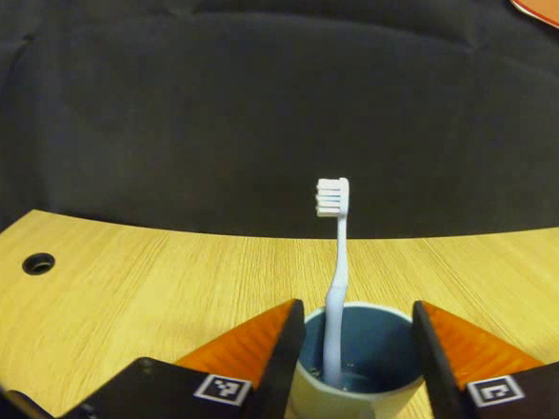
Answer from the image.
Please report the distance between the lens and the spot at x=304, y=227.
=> I'd estimate 428 mm.
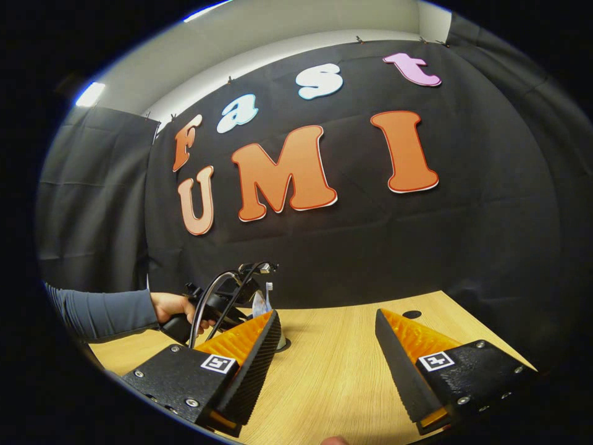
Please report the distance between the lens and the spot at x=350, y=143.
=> I'd estimate 508 mm.
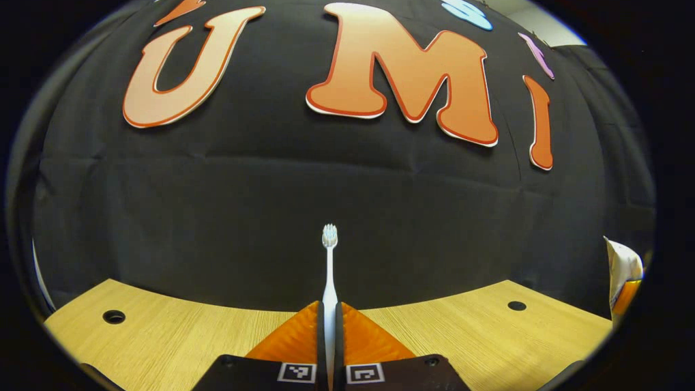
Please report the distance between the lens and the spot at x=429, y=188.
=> I'd estimate 365 mm.
